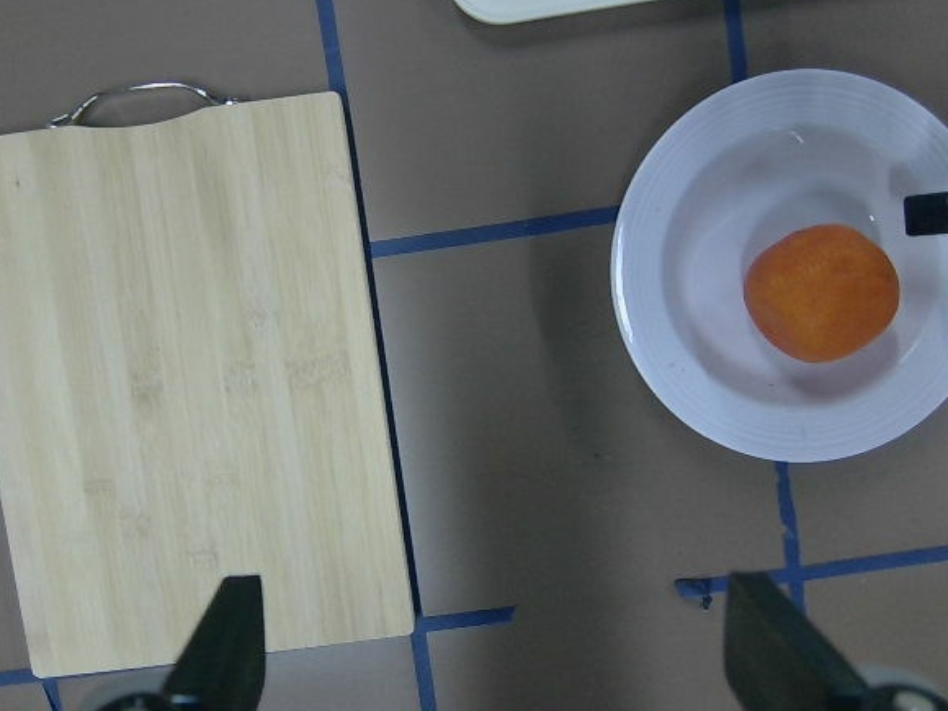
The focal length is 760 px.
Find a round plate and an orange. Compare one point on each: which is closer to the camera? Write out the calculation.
Round plate: at (790, 151), depth ~ 44.6 cm
Orange: at (822, 290), depth ~ 40.2 cm
Compare the depths: 40.2 < 44.6
Closer: orange
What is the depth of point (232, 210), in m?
0.456
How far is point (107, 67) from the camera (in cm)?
46.1
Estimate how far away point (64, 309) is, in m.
0.461
